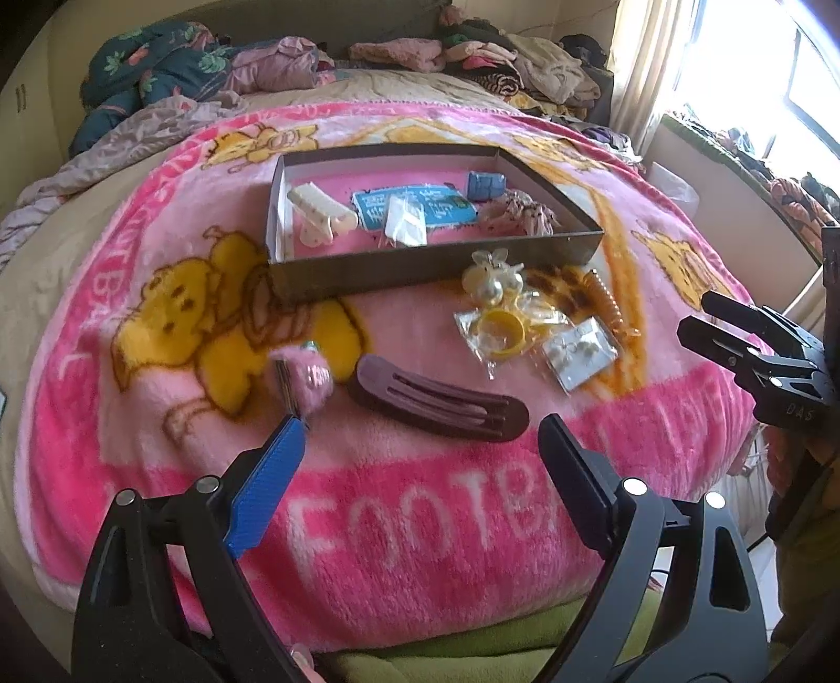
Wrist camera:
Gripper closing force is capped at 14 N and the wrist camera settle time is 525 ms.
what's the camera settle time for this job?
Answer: 525 ms
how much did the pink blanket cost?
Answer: Can't tell from a photo
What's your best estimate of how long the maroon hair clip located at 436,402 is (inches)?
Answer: 4.1
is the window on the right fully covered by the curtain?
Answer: No, the window is uncovered and letting in bright light.
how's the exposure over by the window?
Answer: Blown out, very bright
